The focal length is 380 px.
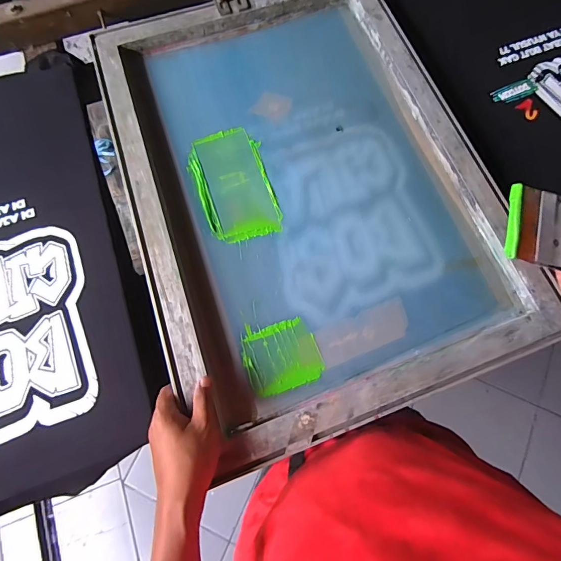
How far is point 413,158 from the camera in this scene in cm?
53.9

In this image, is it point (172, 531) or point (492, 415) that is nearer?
point (172, 531)

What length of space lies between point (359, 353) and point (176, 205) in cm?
31.8

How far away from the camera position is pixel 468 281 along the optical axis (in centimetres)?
49.2

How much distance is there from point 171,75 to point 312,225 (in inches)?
13.44

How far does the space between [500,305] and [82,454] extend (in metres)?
0.559

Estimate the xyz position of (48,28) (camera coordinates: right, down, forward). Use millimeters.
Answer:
(-383, -423, 625)

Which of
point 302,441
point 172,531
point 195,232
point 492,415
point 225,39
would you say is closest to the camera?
point 172,531

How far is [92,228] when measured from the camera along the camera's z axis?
1.830ft

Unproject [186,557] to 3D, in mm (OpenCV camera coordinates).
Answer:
(-81, 243, 372)

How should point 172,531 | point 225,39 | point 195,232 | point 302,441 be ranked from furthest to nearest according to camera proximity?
point 225,39 > point 195,232 > point 302,441 > point 172,531

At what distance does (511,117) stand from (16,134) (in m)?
0.775

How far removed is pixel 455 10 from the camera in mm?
583

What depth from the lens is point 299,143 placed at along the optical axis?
561mm

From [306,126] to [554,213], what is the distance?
1.166 feet

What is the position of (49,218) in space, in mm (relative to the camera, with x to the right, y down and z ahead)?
(-330, -94, 569)

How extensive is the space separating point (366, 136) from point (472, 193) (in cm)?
17.7

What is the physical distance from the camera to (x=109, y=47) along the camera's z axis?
1.904 ft

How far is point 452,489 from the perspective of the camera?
30.9cm

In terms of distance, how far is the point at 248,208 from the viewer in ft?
1.746

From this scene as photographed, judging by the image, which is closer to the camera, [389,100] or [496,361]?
[496,361]

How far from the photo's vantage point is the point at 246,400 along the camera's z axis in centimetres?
47.3

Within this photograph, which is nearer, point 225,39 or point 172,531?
point 172,531
